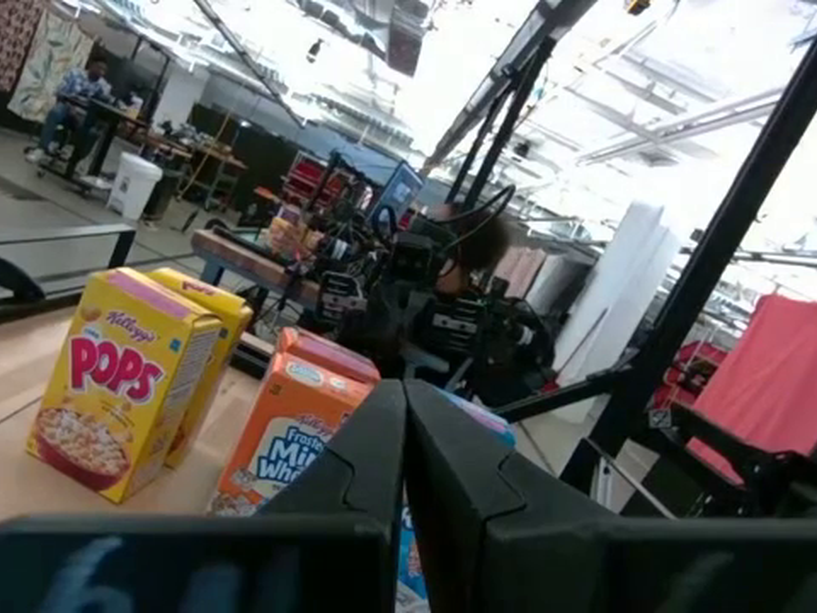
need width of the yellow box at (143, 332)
Around 80 millimetres
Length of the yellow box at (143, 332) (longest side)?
Around 130 millimetres
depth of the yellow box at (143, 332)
Around 321 millimetres
